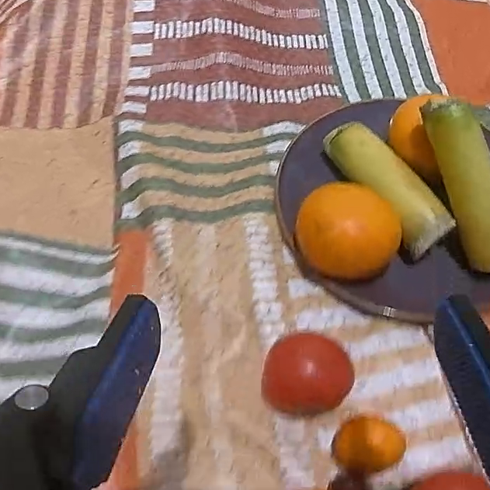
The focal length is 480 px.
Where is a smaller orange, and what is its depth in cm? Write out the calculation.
Location: (347, 229)
Opposite edges: (297, 215), (398, 248)
Span in pixels = √((398 − 297)² + (248 − 215)²) = 106 px
Physical span ≈ 6.2 cm
Distance from the camera = focal length × physical span ÷ span in pixels = 480 × 6.2 ÷ 106 = 28.1 cm
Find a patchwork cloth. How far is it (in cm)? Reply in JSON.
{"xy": [114, 124], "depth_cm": 35.6}
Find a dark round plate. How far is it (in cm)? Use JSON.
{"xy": [408, 293], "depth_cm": 28.1}
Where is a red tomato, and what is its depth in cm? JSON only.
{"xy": [308, 373], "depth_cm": 21.5}
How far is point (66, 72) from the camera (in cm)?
38.2
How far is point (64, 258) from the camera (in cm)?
27.8
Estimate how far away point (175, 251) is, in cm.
28.6
